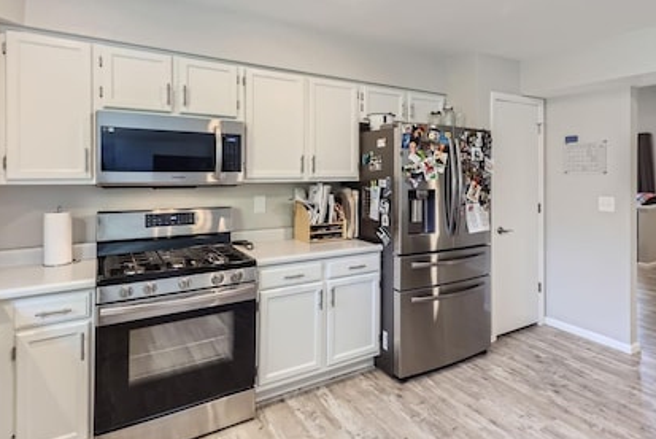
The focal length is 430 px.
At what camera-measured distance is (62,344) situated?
219cm

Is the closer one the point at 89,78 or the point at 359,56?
the point at 89,78

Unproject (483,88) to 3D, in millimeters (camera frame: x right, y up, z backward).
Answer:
(1302, 1092, -3363)

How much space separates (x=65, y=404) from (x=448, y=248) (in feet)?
7.70

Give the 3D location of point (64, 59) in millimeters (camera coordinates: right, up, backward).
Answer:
(-1375, 856, -2387)

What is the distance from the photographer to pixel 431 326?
10.1ft

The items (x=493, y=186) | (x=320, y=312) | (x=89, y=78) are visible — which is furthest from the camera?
(x=493, y=186)

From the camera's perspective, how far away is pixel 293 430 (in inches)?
101

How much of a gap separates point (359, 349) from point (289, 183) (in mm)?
1299

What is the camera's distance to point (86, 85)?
8.03 ft

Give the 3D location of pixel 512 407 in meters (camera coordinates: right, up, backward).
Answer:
(1.15, -1.15, -2.64)

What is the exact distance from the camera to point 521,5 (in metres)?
2.37

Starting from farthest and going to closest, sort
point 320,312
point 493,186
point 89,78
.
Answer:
point 493,186 → point 320,312 → point 89,78

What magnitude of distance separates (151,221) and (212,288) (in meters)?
0.68

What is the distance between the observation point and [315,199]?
3.22 metres

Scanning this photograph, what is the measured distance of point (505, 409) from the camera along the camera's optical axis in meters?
2.63

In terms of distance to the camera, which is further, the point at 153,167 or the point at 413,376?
the point at 413,376

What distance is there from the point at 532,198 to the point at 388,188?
166 centimetres

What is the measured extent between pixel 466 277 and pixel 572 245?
1.23 m

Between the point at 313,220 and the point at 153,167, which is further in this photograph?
the point at 313,220

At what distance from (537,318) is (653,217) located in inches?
152

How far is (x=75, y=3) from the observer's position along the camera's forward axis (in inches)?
93.4

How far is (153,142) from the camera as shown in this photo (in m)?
2.55
